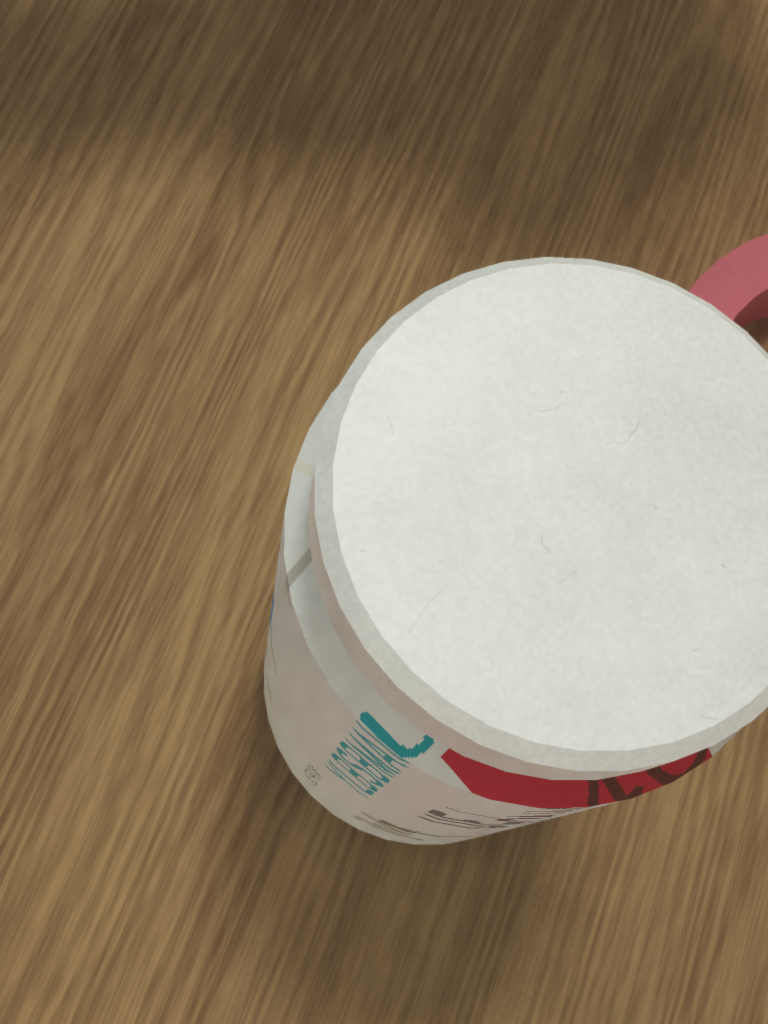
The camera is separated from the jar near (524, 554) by 5.6 in.
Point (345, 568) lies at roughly 5.5 in from the camera.
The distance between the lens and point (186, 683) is 10.5 in.
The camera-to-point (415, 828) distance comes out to 8.5 in.
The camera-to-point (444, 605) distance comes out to 5.5 in.
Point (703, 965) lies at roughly 10.3 in from the camera.
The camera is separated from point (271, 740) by 10.5 in.
